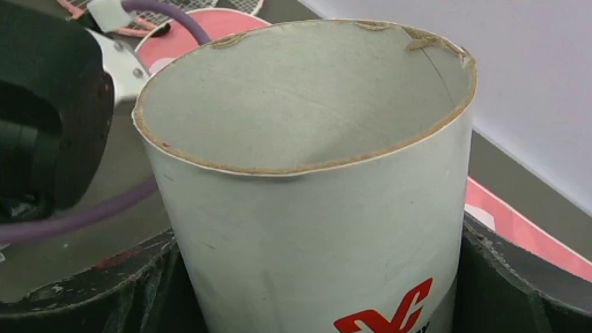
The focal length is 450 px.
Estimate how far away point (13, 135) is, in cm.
14.5
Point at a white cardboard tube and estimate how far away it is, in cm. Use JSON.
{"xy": [354, 113], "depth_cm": 12.0}
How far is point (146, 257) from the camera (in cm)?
9.4
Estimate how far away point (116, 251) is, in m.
0.391
